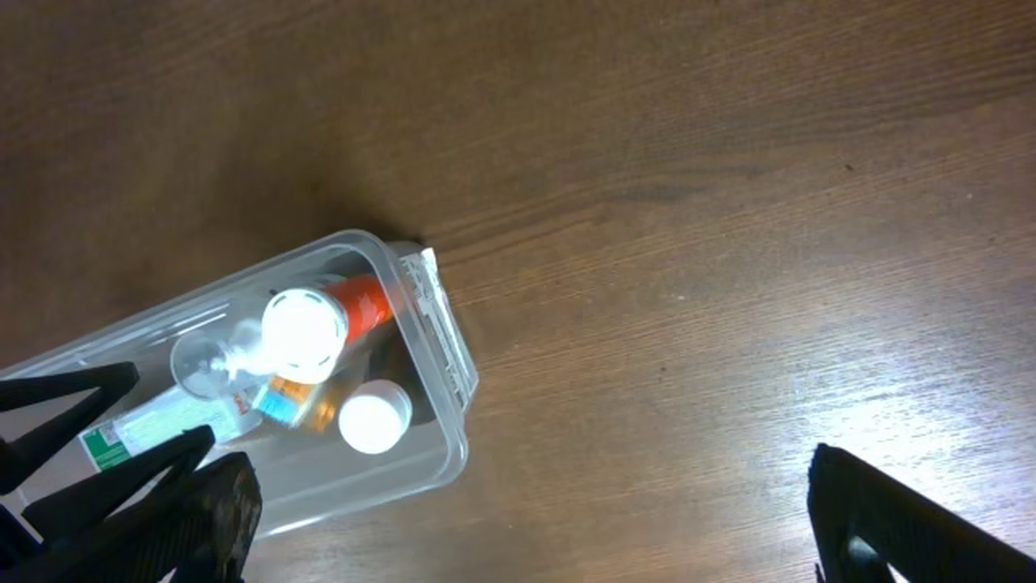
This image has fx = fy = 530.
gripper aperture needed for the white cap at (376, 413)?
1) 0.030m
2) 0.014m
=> 1
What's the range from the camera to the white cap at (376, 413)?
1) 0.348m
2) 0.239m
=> 2
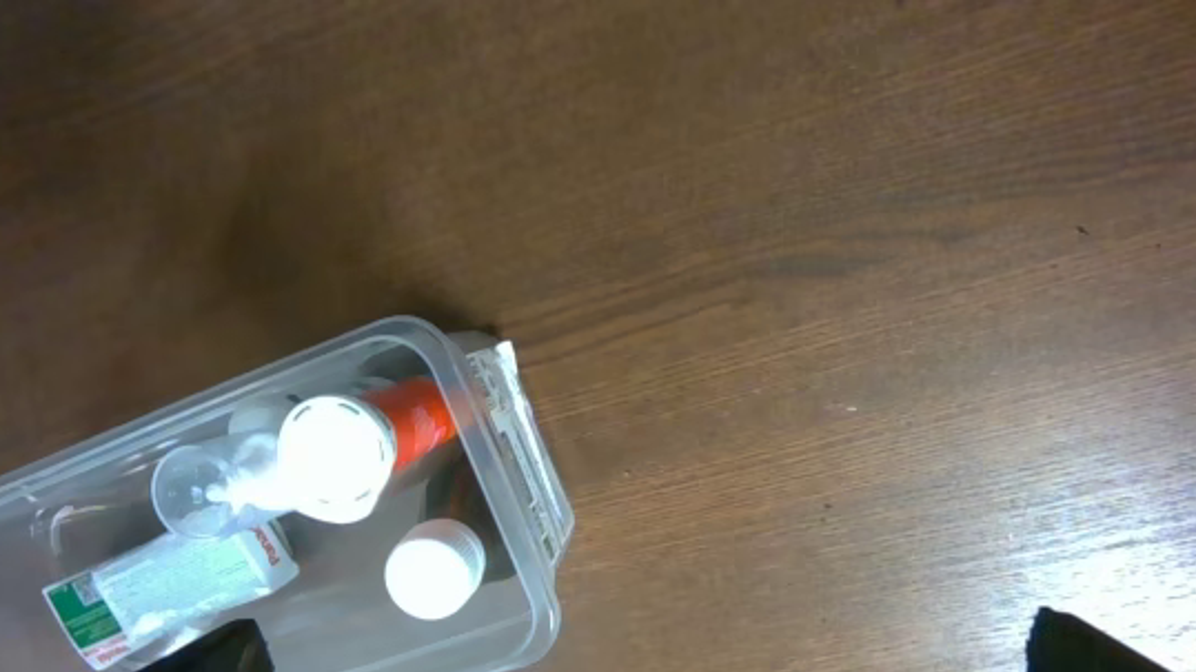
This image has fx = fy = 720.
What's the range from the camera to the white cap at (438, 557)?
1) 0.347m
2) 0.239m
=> 2
